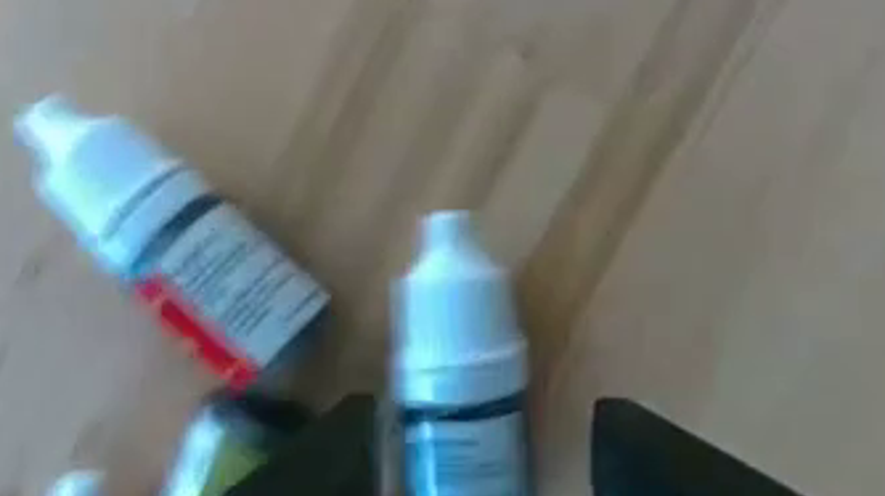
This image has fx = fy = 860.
| vertical error from the tool axis to the red label, wrist view (cm) | 1.1 up |
| the white-capped bottle seen at (459, 359) side-to-side offset from the gripper axis (cm) | 0.5 to the left |
| gripper lateral delta to the red label (cm) | 3.8 to the left |
| remaining TCP advance to the white-capped bottle seen at (459, 359) (cm) | 0.7 |
